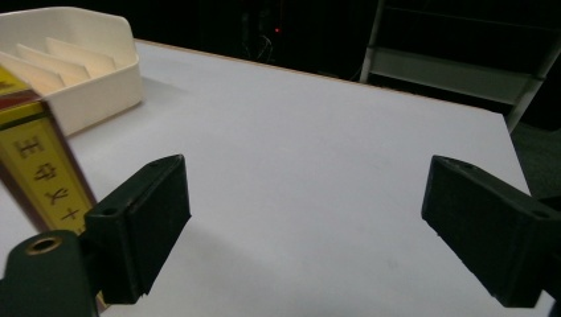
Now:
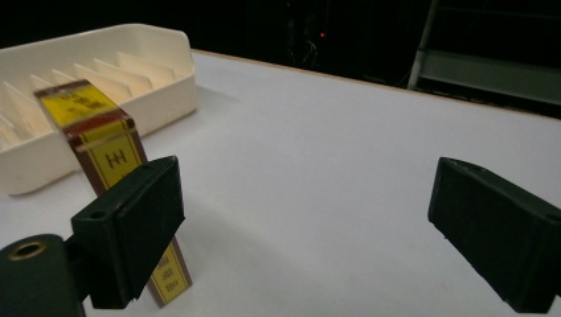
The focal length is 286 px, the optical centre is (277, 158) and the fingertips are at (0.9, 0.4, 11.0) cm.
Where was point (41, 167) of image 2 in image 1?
out of view
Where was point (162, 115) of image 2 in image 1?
[102, 107]
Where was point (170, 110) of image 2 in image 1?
[111, 102]
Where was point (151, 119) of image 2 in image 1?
[90, 111]
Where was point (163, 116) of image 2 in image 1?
[104, 108]
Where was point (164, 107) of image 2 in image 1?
[105, 99]
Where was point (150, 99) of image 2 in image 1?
[87, 90]
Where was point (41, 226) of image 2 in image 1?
out of view
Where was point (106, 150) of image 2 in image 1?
[16, 137]
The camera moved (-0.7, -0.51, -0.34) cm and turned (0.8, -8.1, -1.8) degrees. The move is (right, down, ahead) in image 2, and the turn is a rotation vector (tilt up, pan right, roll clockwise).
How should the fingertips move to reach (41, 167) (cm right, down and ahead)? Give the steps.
In image 1: out of view, so can't triangulate
Depth ≈ 23.7 cm
Right of the camera ≈ -19.8 cm
Down from the camera ≈ 0.7 cm
From the fingertips = (right, down, depth) - fingertips = (-19.8, 0.7, 23.7) - (0.9, 0.4, 11.0) = (-20.7, 0.3, 12.7) cm
Is that point where the fingertips would close? no
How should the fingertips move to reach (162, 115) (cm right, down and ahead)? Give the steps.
In image 1: (102, 107)
Lens distortion: small
Without the rotation = (102, 107) rotated by (-0.8, 8.1, 1.8) degrees = (155, 110)
Parallax in x = 155 - 162 = -7 px, too small to triangulate
Depth ≈ 31.6 cm
Right of the camera = (x - centre x) * depth / focal length = (162 - 277) * 31.6 / 286 = -12.7 cm
Down from the camera = (y - centre y) * depth / focal length = (115 - 158) * 31.6 / 286 = -4.8 cm
From the fingertips = (right, down, depth) - fingertips = (-12.7, -4.8, 31.6) - (0.9, 0.4, 11.0) = (-13.6, -5.2, 20.6) cm
Is that point where the fingertips would close? no
